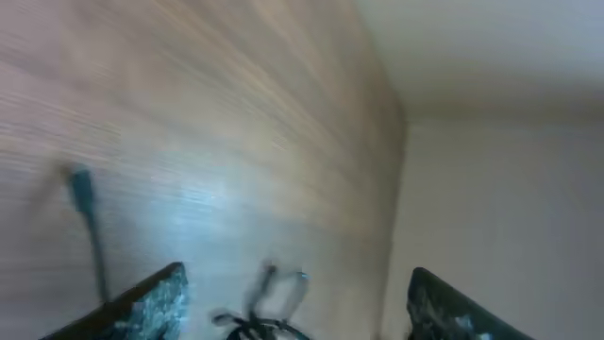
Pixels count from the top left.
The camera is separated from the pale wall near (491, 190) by 0.883 meters.
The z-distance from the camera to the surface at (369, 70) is 0.634 meters.
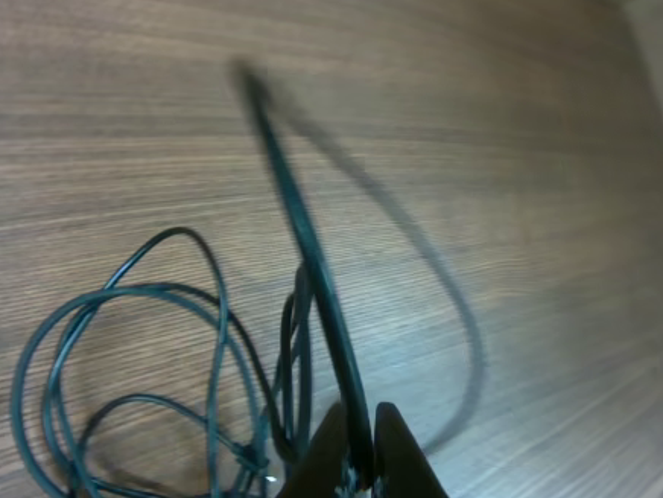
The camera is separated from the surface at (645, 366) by 0.528 meters.
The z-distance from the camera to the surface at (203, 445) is 0.263 meters.
